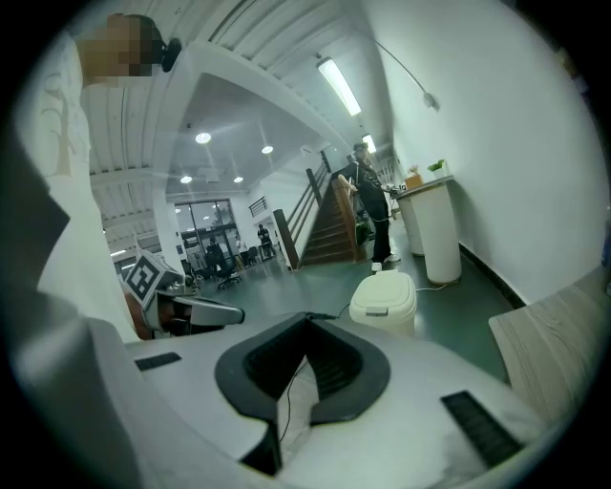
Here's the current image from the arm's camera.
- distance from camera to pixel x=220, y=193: 699 cm
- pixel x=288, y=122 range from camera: 457 cm
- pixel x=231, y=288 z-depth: 312 cm
